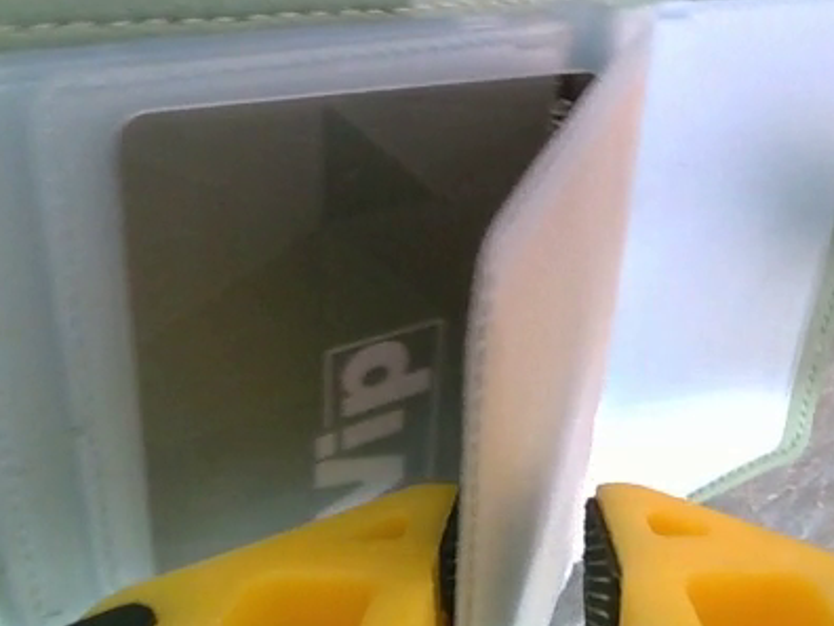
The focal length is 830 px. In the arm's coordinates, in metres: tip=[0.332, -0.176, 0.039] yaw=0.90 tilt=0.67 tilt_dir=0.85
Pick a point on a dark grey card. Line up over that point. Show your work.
Dark grey card: at (295, 296)
Going straight down, the gripper lands at: (522, 515)
Gap right in the picture ≈ -0.012 m
Gap up in the picture ≈ 0.022 m
Picture right, in the arm's axes = (cos(yaw), sin(yaw)) = (cos(0.90), sin(0.90)) = (0.622, 0.783)
Picture up, in the arm's axes = (-sin(yaw), cos(yaw)) = (-0.783, 0.622)
Move = gap right × picture right + gap up × picture up = -0.012 × (0.622, 0.783) + 0.022 × (-0.783, 0.622) = (-0.025, 0.004) m
New position = tip + move = (0.332, -0.176) + (-0.025, 0.004) = (0.307, -0.172) m
Length of the move = √((-0.025)² + 0.004²) = 0.025 m
Lined up already (within 0.02 m)? 0.025 ≥ 0.02, so no
